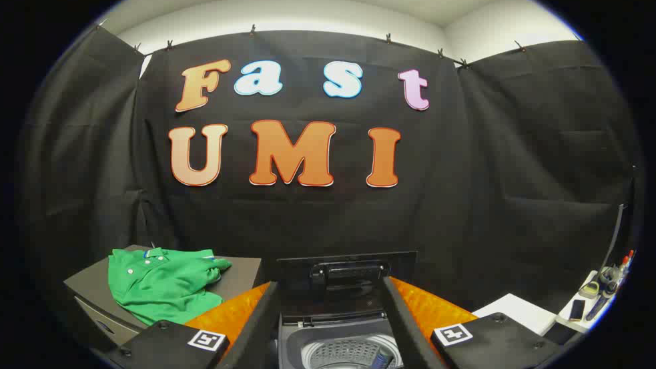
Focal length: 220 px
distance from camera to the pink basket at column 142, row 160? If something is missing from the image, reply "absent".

absent

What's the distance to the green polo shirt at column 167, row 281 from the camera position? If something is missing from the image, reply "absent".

23.9 centimetres from the camera.

